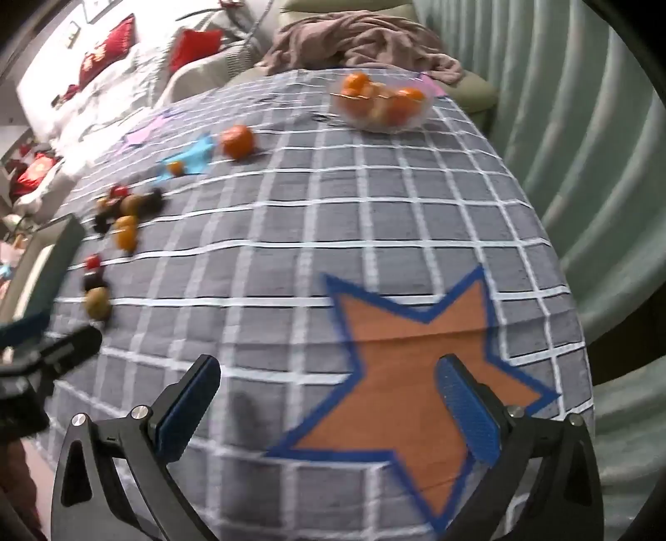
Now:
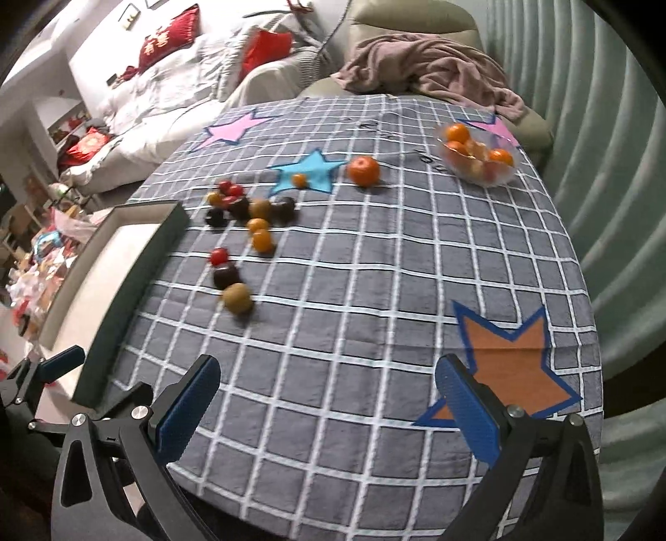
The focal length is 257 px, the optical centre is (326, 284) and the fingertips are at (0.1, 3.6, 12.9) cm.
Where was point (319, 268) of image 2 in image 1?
[171, 258]
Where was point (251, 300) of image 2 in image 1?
[108, 305]
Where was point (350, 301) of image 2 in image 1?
[193, 292]
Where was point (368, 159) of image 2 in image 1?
[240, 128]
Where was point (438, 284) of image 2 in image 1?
[302, 253]
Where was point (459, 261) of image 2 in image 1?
[341, 221]
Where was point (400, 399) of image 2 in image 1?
[243, 419]
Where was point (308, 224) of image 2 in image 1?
[174, 211]
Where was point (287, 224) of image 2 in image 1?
[154, 216]
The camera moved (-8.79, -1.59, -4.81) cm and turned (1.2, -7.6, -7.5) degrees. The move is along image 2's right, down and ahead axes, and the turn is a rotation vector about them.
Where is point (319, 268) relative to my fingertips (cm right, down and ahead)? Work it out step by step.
Match in image 1: (171, 258)
Lens distortion: too large to triangulate
Depth ≈ 23.7 cm
Right of the camera = (x − centre x) × depth / focal length = (319 − 326) × 23.7 / 257 = -0.6 cm
Down from the camera = (y − centre y) × depth / focal length = (268 − 284) × 23.7 / 257 = -1.5 cm
Offset = (right, down, depth) − fingertips = (-0.6, -1.5, 23.7) − (0.1, 3.6, 12.9) = (-0.7, -5.1, 10.8) cm
Between the fingers? no
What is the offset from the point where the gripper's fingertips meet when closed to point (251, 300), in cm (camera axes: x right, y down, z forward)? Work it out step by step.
Match in image 1: (108, 305)
Lens distortion: too large to triangulate
Depth ≈ 21.7 cm
Right of the camera ≈ -6.6 cm
Down from the camera ≈ 1.4 cm
Offset = (right, down, depth) − fingertips = (-6.6, 1.4, 21.7) − (0.1, 3.6, 12.9) = (-6.7, -2.2, 8.8) cm
Between the fingers? no
